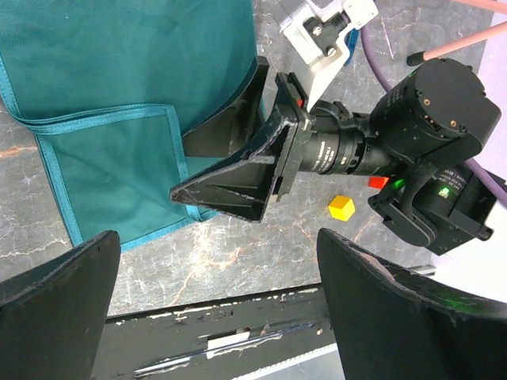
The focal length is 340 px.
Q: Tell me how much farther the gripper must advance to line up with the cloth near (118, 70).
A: 191 mm
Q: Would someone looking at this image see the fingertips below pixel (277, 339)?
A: no
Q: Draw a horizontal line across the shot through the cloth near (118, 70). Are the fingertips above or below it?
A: below
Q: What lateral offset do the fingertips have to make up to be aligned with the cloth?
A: left 86 mm
